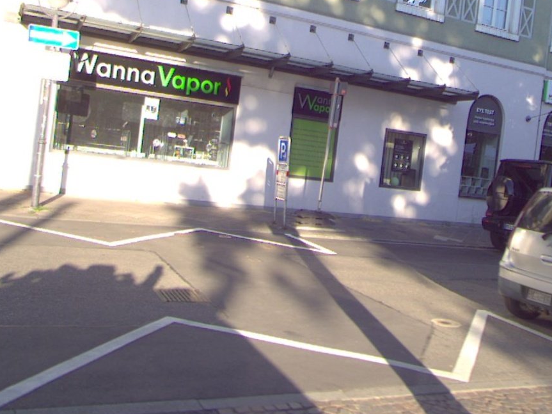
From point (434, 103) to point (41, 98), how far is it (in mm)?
9537

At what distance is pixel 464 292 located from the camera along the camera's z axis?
8268 mm

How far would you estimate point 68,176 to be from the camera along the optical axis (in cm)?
1301

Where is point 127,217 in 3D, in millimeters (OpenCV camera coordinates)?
(-2609, 171, 11328)

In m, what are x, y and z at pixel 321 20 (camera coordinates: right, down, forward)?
(1.08, -4.25, 14.67)

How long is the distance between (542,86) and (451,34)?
3.52 metres

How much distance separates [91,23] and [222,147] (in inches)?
165

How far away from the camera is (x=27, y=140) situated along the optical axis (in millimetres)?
12623

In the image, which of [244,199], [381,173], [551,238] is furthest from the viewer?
[381,173]

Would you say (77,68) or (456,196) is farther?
(456,196)

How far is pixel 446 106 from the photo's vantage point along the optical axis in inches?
646

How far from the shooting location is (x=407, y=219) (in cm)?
1640

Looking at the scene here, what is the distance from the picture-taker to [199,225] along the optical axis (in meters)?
11.5

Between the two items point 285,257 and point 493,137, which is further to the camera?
point 493,137

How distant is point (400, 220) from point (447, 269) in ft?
20.3

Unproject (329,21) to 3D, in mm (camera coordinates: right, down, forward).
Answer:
(1272, -4255, 14749)

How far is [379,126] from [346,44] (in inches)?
84.9

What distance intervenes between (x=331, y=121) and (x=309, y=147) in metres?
2.46

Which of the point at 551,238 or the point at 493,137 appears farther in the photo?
the point at 493,137

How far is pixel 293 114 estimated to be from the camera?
14.7 meters

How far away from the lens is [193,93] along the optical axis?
13.7 metres

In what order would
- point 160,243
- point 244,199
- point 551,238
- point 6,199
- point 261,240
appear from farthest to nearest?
point 244,199 → point 6,199 → point 261,240 → point 160,243 → point 551,238

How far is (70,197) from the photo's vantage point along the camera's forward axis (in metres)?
12.8
